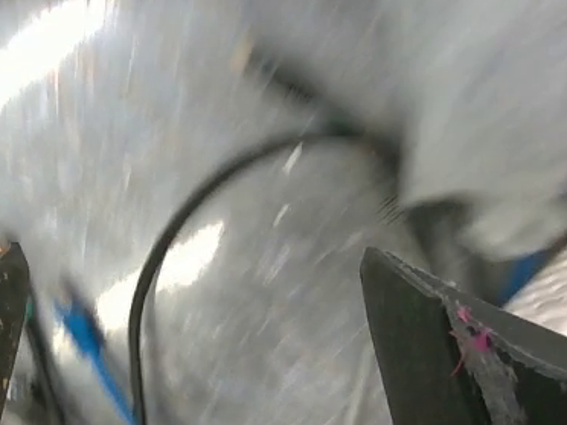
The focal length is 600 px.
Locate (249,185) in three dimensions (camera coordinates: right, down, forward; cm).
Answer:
(-1.8, -1.4, 31.2)

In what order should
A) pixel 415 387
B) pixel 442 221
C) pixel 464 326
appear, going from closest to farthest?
pixel 464 326, pixel 415 387, pixel 442 221

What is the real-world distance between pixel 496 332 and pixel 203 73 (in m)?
0.234

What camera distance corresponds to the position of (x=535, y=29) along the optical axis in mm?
276

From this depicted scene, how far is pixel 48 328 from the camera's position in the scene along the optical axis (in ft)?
1.075

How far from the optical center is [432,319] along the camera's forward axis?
0.368ft

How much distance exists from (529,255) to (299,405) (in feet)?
0.472

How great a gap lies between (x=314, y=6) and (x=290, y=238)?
118 mm

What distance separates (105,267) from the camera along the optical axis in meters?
0.321

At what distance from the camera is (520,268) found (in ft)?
1.058

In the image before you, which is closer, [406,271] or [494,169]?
[406,271]

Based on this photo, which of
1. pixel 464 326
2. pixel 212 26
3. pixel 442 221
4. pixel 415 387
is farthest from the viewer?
pixel 442 221

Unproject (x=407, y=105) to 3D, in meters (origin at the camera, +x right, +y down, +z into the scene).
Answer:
(0.061, -0.053, 0.304)

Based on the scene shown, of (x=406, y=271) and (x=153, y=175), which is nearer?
(x=406, y=271)

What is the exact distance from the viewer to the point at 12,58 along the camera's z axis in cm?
29.7

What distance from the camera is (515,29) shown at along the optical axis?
0.276 metres

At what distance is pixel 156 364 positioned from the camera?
333 mm

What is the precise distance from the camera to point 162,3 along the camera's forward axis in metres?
0.293

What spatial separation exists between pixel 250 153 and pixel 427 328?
8.13 inches

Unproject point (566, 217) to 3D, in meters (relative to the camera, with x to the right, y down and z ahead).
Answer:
(0.137, 0.002, 0.311)

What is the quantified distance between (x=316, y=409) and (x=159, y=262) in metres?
0.118

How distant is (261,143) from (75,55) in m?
0.108

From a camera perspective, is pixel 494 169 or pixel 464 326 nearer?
pixel 464 326
